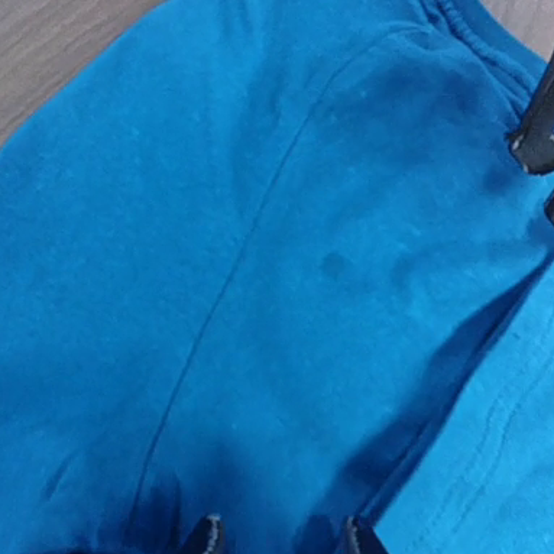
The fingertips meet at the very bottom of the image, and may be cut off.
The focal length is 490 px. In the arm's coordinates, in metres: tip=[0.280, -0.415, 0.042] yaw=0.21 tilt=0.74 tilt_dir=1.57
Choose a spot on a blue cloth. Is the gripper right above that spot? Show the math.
Blue cloth: pixel (261, 285)
Spot straight below the gripper: (269, 523)
Error right in the picture ≈ -0.003 m
Error up in the picture ≈ 0.062 m
Picture right, in the arm's axes = (cos(yaw), sin(yaw)) = (cos(0.21), sin(0.21)) = (0.978, 0.208)
Picture up, in the arm's axes = (-sin(yaw), cos(yaw)) = (-0.208, 0.978)
Move = error right × picture right + error up × picture up = -0.003 × (0.978, 0.208) + 0.062 × (-0.208, 0.978) = (-0.016, 0.060) m
Goal = tip + move = (0.280, -0.415) + (-0.016, 0.060) = (0.264, -0.355) m
Distance to move = √((-0.016)² + 0.060²) = 0.062 m
Lined up (within 0.02 m)? 0.062 ≥ 0.02, so no
